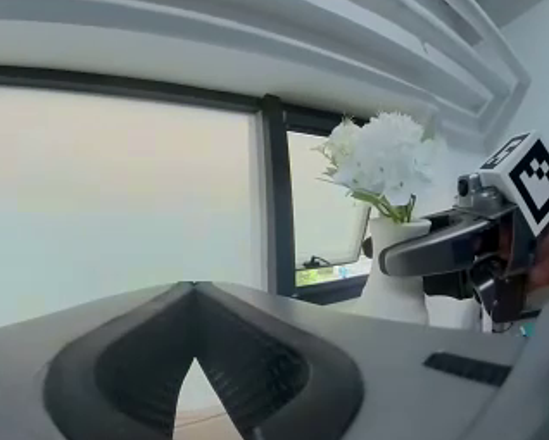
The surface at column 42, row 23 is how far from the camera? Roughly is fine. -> Approximately 40 cm
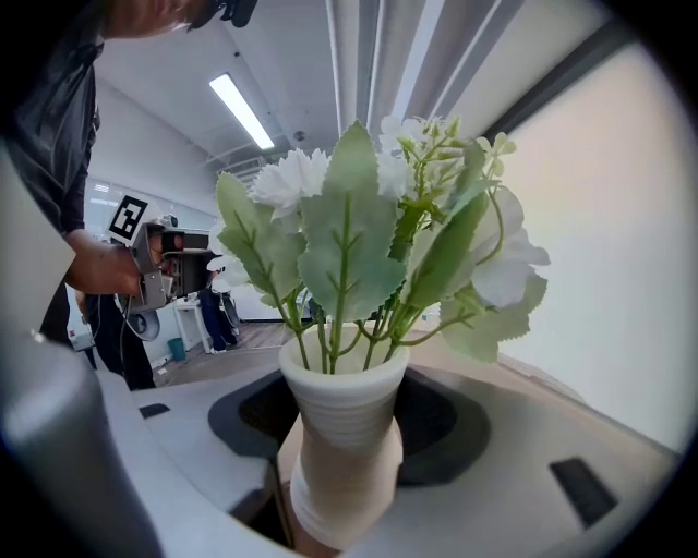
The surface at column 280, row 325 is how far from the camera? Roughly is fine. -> Approximately 285 cm
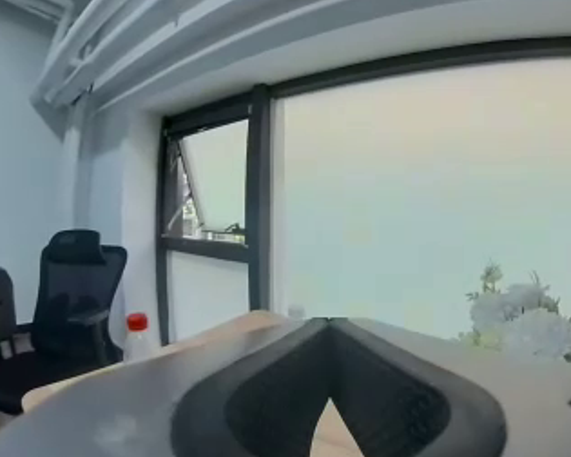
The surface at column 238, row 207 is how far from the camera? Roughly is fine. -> Approximately 162 cm
